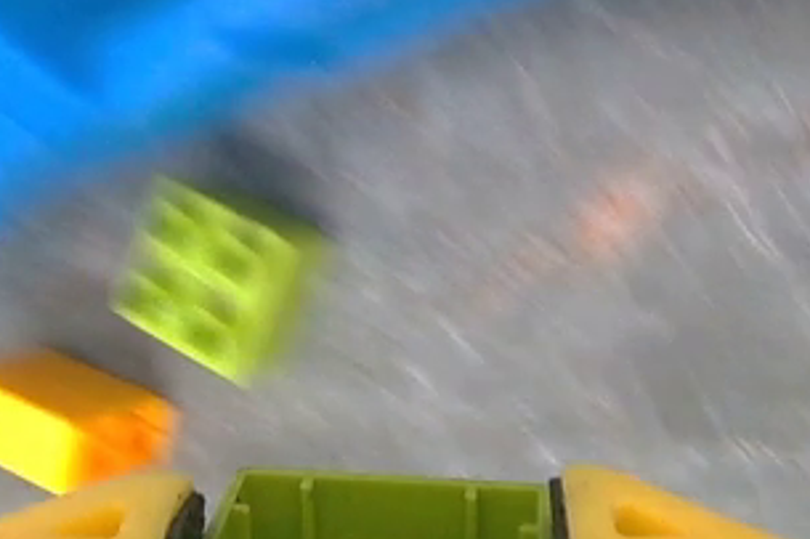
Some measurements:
With fingers that open to 0.02m, is the small green block at (219, 272) too wide for the gripper to close around it?
Yes.

When the small green block at (219, 272) is moved to the slim orange brick at (41, 412), does it go right or left in the photo?
Left.

in the photo, does the slim orange brick at (41, 412) have to go down or up to get to the small green block at (219, 272)?
Up.

